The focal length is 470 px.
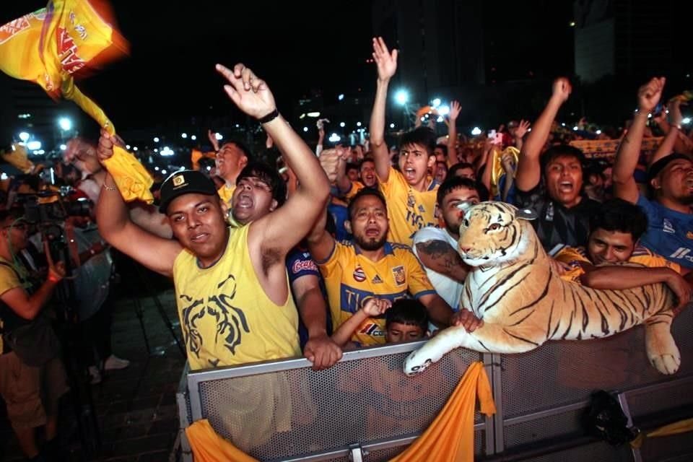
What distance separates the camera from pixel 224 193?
16.3ft

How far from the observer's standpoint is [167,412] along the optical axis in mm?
4793

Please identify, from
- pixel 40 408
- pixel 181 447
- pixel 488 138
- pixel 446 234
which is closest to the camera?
pixel 181 447

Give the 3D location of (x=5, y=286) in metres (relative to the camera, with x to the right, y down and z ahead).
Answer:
(-2.64, 0.43, 3.60)

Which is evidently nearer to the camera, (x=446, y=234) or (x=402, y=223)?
(x=446, y=234)

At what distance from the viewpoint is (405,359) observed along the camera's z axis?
2.25m

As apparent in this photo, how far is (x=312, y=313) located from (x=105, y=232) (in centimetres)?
129

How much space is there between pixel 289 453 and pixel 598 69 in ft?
242

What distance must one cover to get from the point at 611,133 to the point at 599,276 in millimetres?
11901

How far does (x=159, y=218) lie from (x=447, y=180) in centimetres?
218

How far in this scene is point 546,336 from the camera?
227 centimetres

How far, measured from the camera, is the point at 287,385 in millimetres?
2154

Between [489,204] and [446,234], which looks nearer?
[489,204]

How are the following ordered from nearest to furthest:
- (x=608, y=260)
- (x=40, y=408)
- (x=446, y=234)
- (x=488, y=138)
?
(x=608, y=260) → (x=446, y=234) → (x=40, y=408) → (x=488, y=138)

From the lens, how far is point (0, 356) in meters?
3.69

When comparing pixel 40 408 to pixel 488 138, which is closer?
pixel 40 408

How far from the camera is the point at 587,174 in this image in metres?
4.77

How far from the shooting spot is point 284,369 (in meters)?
2.12

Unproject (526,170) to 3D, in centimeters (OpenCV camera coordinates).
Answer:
(138, -47, 358)

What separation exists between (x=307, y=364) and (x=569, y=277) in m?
1.50

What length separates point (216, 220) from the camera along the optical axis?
2.42 m

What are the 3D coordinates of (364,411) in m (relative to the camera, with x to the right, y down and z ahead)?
(0.09, 0.87, 2.24)

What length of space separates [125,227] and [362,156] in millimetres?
8945
